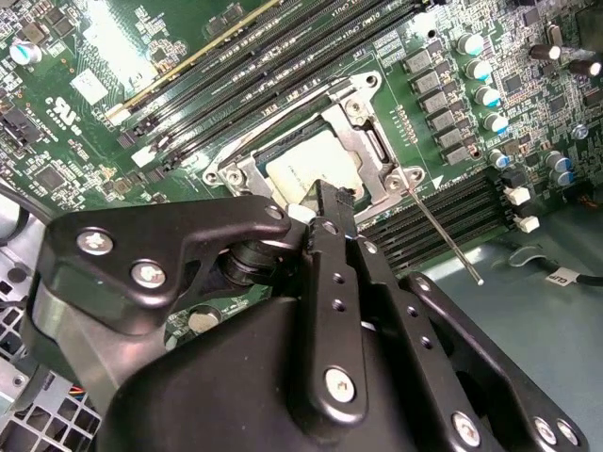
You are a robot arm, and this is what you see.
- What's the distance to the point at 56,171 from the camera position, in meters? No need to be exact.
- 0.20 meters from the camera.
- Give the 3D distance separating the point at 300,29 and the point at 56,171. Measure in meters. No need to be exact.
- roughly 0.15 meters
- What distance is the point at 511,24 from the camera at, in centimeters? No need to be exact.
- Roughly 16 centimeters from the viewpoint.
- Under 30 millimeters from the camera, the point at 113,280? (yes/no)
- no
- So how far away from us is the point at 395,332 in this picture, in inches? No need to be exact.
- I'd say 3 inches.
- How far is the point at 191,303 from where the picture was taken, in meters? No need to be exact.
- About 0.10 meters from the camera.
